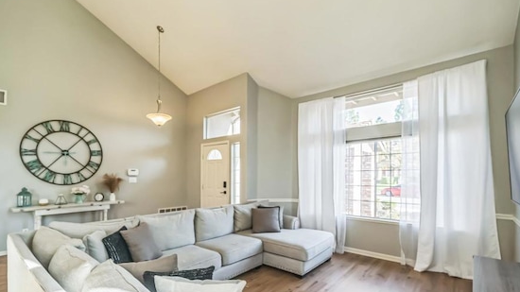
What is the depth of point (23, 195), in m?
3.67
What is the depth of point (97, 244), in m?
1.89
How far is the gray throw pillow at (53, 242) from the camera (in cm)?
162.1
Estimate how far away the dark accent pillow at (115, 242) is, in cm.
198.8
